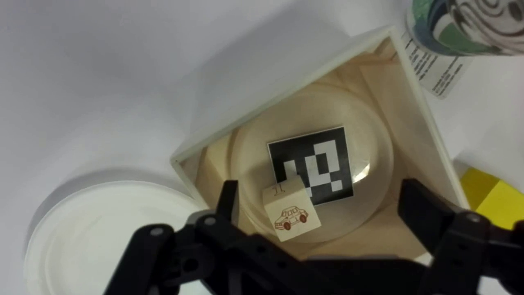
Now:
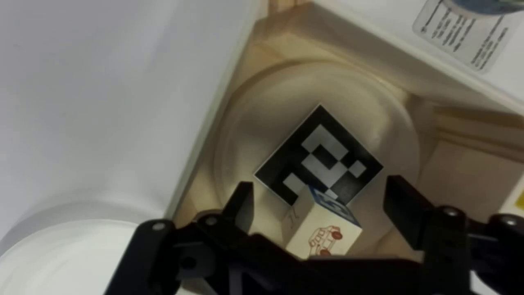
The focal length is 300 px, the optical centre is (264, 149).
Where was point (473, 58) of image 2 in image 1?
[434, 86]
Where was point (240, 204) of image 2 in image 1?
on the gripper
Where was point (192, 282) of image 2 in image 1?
on the gripper
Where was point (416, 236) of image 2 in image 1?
on the gripper
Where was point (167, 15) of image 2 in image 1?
[194, 36]
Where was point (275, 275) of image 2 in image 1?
on the gripper
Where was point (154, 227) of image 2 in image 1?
on the gripper
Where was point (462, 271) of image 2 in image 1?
on the gripper
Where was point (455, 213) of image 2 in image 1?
on the gripper
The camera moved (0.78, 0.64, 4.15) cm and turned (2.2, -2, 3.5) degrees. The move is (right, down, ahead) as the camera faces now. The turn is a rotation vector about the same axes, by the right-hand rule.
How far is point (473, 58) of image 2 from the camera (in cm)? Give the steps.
Match in image 1: (434, 86)
Lens distortion: small
Without the rotation = (434, 86) rotated by (-2.2, 2, -3.5) degrees = (443, 86)
Parallax in x = 443 - 473 = -30 px
Pixels from centre = 443 - 264 = 179 px
Depth = (focal length × move right - pixels from centre × move ahead) / parallax = (300 × 0.78 - 179 × 4.15) / (-30) = (234 - 742.85) / (-30) = -508.85 / (-30) = 17.0 cm
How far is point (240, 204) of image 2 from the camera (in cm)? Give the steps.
Match in image 1: it moves with the camera, so can't triangulate
Depth ≈ 12.8 cm
